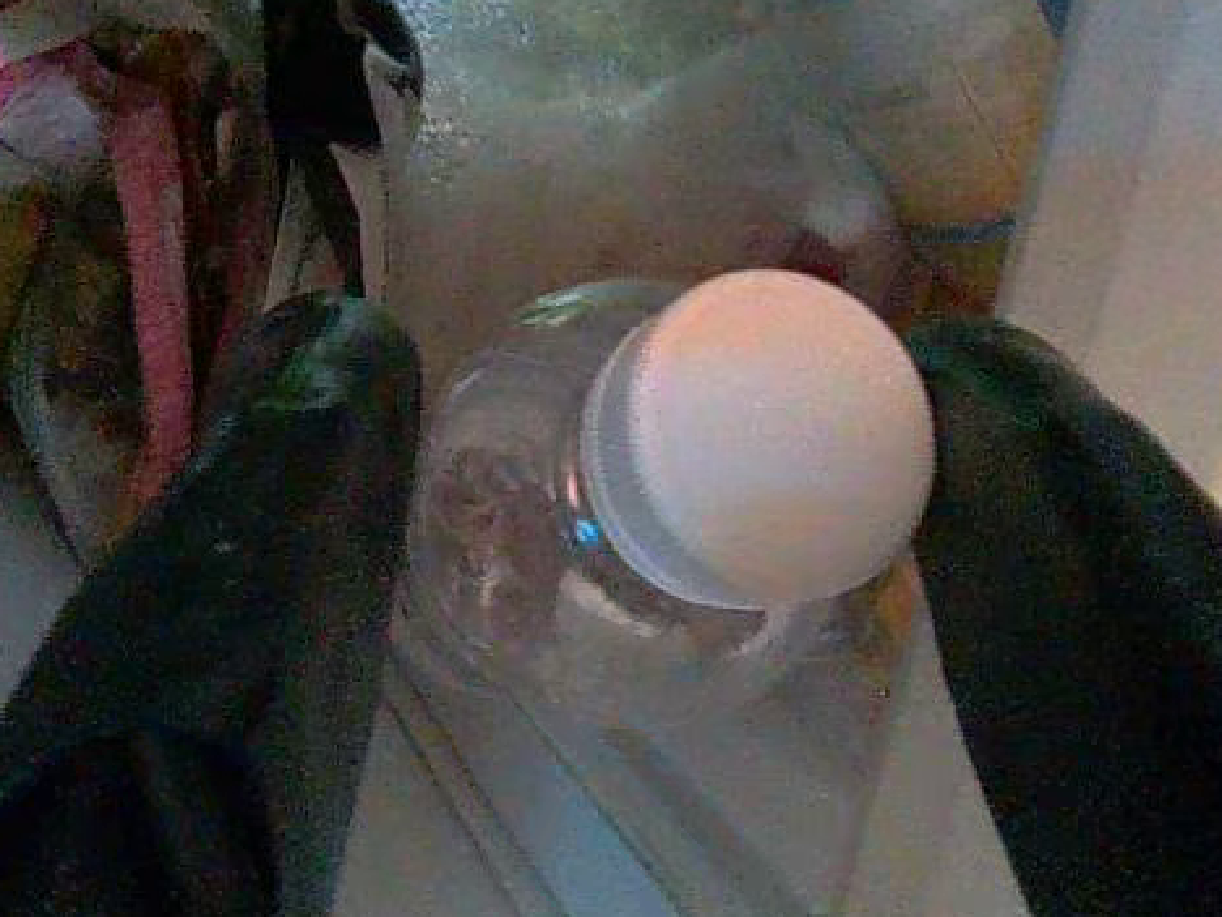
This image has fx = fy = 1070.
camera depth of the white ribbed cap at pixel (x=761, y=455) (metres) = 0.09
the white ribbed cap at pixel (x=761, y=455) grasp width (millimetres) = 30
